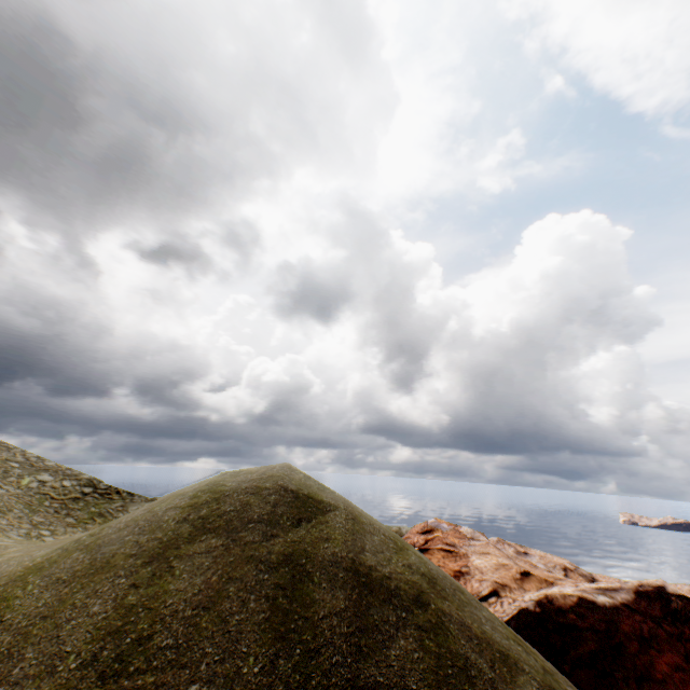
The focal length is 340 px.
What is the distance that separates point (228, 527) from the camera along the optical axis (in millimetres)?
8773

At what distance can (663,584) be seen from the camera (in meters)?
16.4

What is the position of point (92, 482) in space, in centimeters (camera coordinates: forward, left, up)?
(3106, 2276, -1238)

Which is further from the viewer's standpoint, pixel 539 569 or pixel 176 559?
pixel 539 569

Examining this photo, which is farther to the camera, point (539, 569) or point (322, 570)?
point (539, 569)

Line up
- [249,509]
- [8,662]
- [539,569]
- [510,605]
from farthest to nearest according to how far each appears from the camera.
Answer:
[539,569] > [510,605] > [249,509] > [8,662]

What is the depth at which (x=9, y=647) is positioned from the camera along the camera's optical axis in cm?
600

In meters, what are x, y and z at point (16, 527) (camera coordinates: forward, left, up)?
(22.45, 21.37, -11.89)

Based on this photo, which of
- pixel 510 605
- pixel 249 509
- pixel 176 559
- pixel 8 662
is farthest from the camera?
pixel 510 605

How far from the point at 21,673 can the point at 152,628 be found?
188 cm

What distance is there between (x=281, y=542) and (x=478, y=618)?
526cm

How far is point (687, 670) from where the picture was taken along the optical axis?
46.0 feet

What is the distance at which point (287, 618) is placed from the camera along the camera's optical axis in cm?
668

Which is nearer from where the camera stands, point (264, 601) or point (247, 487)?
point (264, 601)

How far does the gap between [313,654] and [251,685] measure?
1093 millimetres

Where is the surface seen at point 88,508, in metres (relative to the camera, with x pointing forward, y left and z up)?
(28.05, 20.82, -13.28)

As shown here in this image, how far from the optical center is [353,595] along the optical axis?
289 inches

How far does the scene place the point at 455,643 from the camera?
281 inches

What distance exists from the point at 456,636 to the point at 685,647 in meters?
15.9

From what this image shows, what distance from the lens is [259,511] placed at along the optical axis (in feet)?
30.6

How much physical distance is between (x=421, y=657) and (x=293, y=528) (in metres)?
3.88

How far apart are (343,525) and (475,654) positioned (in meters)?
3.89

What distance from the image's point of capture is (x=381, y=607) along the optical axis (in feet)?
24.0
